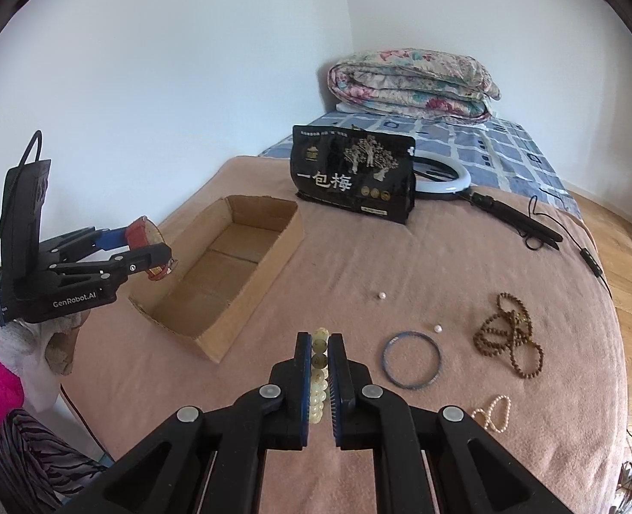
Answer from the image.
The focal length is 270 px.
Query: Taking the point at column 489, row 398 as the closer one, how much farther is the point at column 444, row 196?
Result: 26.4 cm.
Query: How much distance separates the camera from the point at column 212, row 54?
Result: 52.2 cm.
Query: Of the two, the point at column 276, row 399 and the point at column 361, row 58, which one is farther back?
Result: The point at column 361, row 58.
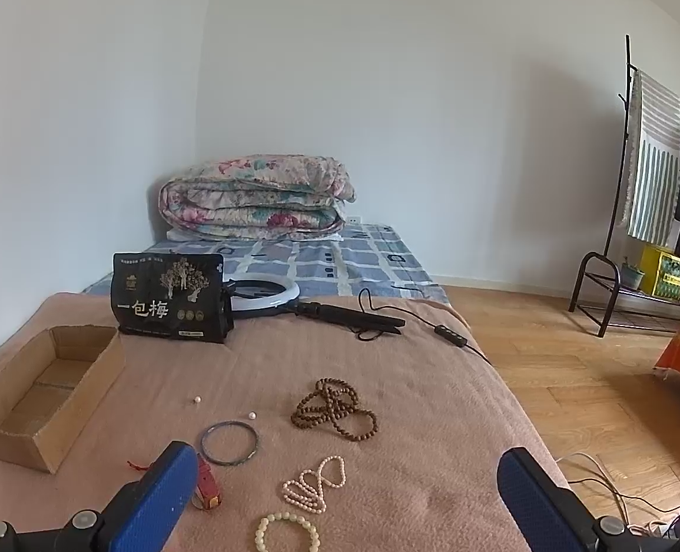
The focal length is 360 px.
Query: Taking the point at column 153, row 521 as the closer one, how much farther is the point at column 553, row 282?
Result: 192.1 cm.
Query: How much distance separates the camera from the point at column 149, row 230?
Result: 129.4 cm.
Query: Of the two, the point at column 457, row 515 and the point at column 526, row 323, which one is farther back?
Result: The point at column 526, row 323.
